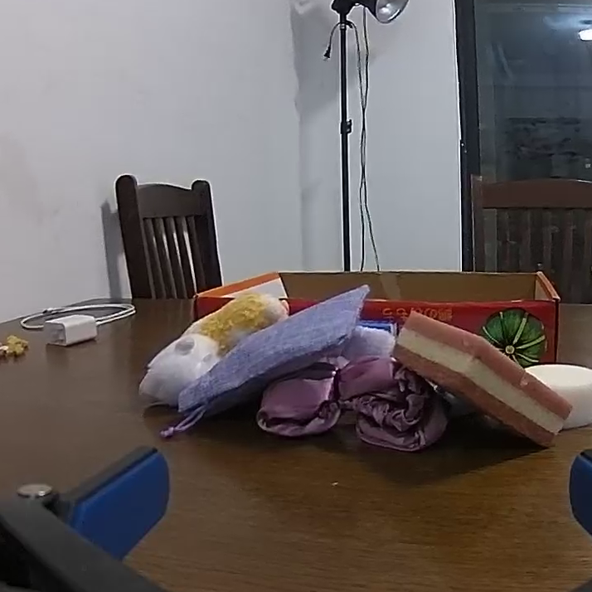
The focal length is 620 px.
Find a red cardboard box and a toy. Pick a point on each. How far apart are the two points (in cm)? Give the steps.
Red cardboard box: pixel (510, 307), depth ≈ 50.6 cm
Toy: pixel (252, 311), depth ≈ 48.8 cm
Gap in the image plane ≈ 21.1 cm
Depth gap = 50.6 − 48.8 = 1.8 cm
Total distance = √(gap in the image plane² + depth gap²) = √(21.1² + 1.8²) = 21.2 cm
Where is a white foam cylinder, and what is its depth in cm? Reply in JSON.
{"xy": [579, 385], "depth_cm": 40.0}
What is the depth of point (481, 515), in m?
0.288
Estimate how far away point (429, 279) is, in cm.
74.1
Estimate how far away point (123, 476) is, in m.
0.113
